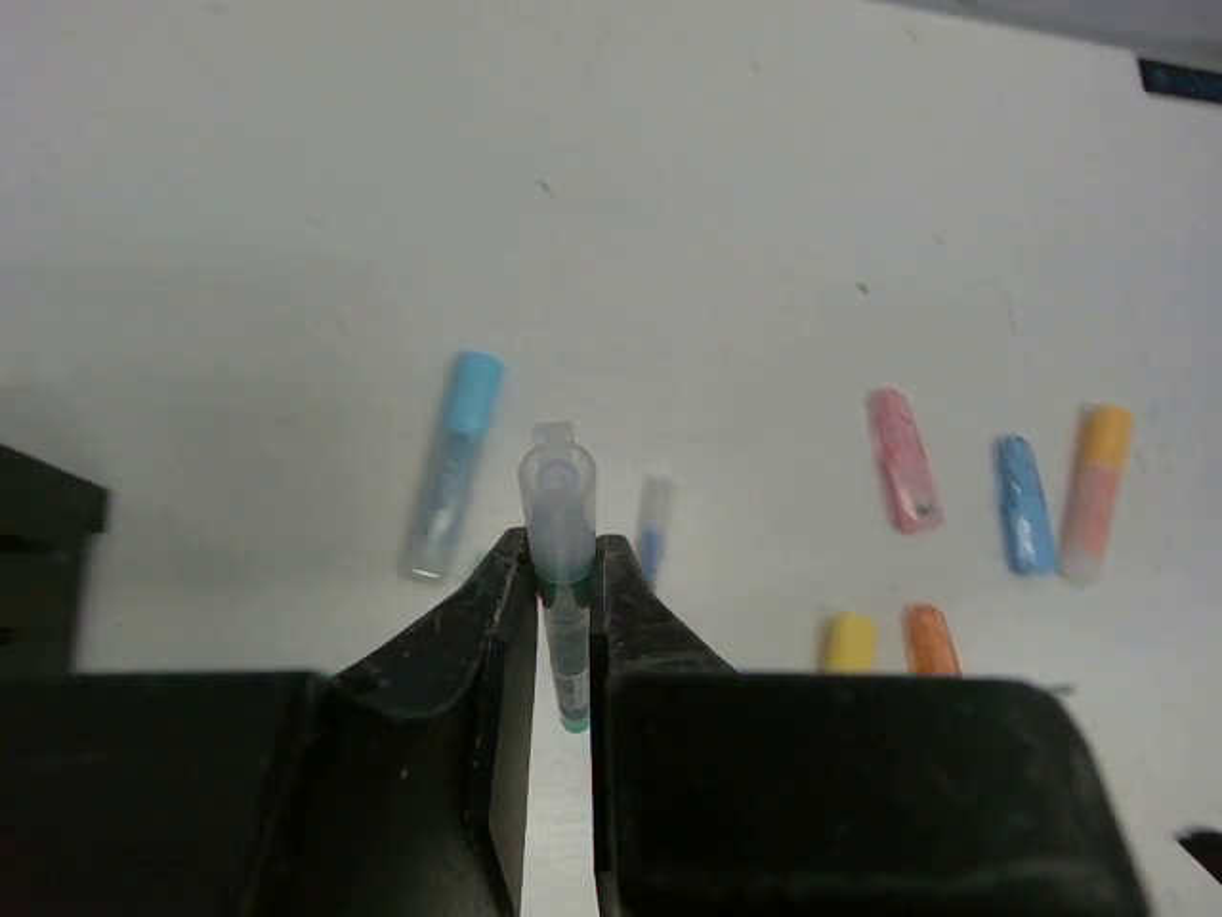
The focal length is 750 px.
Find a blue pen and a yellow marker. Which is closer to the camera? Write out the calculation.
Blue pen: pixel (1024, 507), depth ~ 45.0 cm
Yellow marker: pixel (850, 635), depth ~ 40.0 cm
Depths: 40.0 < 45.0
Answer: yellow marker
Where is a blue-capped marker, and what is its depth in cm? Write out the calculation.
Location: (468, 411)
Endpoints: (423, 580), (482, 355)
Apparent span = sqrt((482 - 423)**2 + (580 - 355)**2) = 233 px
Physical span ~ 11.5 cm
Depth = focal length * physical span / apparent span = 750 * 11.5 / 233 = 37.0 cm
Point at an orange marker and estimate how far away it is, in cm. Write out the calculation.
Location: (927, 635)
Endpoints: (905, 645), (950, 637)
Apparent span = sqrt((950 - 905)**2 + (645 - 637)**2) = 46 px
Physical span ~ 2.5 cm
Depth = focal length * physical span / apparent span = 750 * 2.5 / 46 = 40.8 cm
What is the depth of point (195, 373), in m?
0.358
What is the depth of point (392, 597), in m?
0.361
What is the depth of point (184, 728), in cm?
3.3
